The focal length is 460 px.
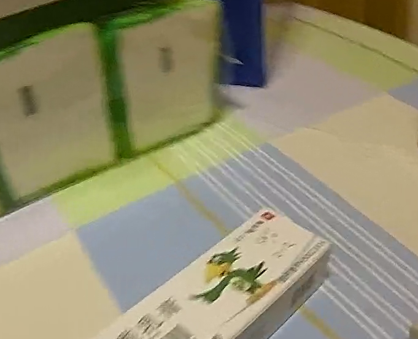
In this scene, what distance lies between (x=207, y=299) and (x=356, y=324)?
0.07 metres

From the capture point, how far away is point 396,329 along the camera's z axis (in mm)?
188

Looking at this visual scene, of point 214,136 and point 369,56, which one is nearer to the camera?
point 214,136

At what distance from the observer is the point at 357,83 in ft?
1.30

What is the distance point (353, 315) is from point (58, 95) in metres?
0.19

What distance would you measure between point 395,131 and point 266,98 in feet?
0.35

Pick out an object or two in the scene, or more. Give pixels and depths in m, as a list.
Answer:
- small white box [197, 323]: 0.163 m

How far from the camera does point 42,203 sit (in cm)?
26.6

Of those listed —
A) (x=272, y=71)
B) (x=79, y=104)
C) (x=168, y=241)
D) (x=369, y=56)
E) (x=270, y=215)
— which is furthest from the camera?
(x=369, y=56)

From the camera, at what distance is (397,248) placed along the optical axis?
0.23 meters

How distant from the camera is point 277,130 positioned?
12.86 inches

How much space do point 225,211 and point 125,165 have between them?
7.8 centimetres

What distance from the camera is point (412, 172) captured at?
286mm

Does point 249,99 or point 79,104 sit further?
point 249,99

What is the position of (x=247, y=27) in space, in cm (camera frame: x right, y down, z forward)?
(3.2, -11.5, 35.7)

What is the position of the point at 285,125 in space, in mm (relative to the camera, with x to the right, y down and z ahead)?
(56, -33, 332)

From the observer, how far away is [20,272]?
0.22m

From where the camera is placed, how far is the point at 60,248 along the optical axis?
0.23m
